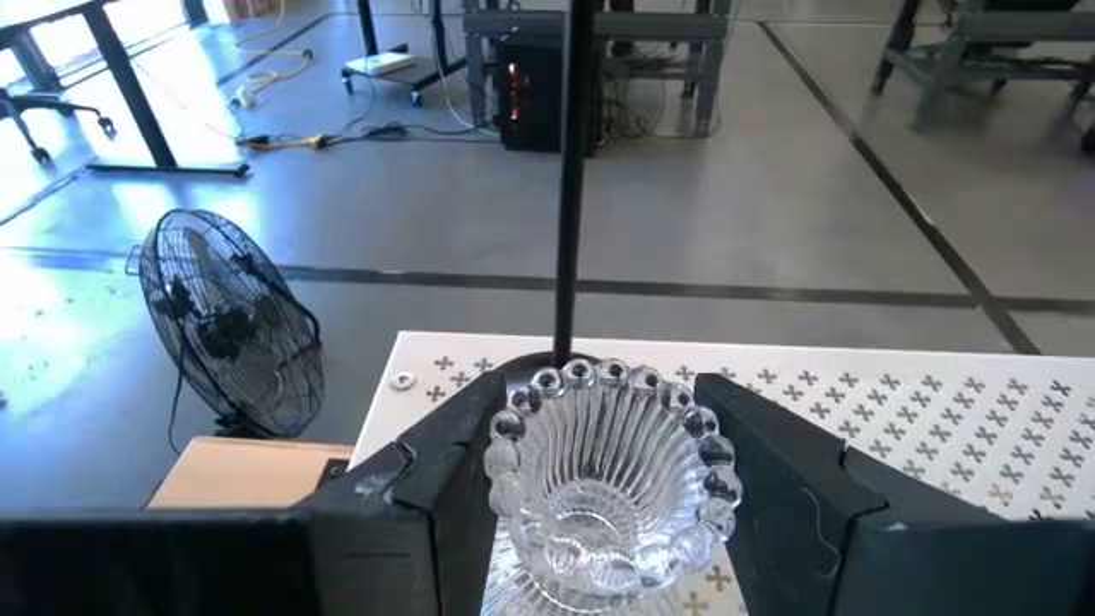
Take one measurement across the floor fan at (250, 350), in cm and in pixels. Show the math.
Actual size ~ 58.0 cm
Opposite edges: (155, 225), (307, 425)
Size in the image = sqrt((307 - 155)**2 + (425 - 225)**2) = 251 px
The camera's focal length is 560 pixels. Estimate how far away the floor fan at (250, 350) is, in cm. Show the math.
Depth = focal length * actual size / size in the image = 560 * 58.0 / 251 = 129.4 cm
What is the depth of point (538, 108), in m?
2.629
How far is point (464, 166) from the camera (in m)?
2.613
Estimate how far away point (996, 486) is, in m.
0.187
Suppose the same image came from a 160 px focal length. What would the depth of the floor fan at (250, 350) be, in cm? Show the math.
Depth = focal length * actual size / size in the image = 160 * 58.0 / 251 = 37.0 cm
